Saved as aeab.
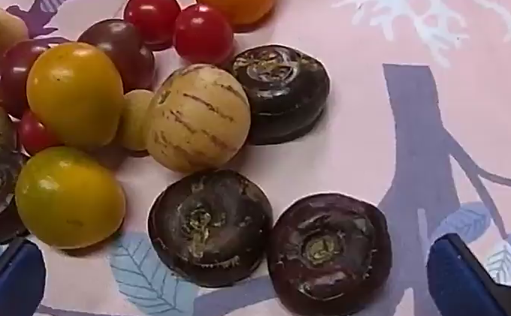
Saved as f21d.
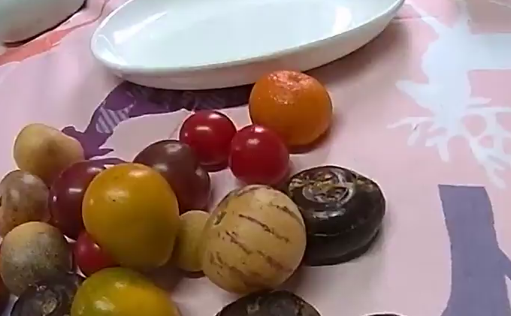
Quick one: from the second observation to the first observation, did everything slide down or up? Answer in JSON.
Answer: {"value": "up"}
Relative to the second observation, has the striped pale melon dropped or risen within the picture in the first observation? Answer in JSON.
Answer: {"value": "risen"}
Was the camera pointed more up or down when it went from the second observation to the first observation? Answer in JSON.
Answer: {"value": "down"}
